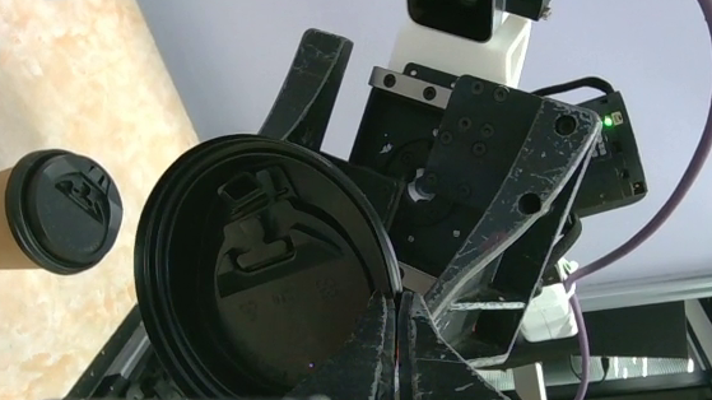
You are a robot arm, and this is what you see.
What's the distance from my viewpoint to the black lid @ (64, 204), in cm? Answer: Somewhere near 38.1 cm.
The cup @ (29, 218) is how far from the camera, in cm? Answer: Depth: 35.8 cm.
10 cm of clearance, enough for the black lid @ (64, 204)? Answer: yes
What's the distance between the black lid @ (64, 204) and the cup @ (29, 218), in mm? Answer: Roughly 27 mm.
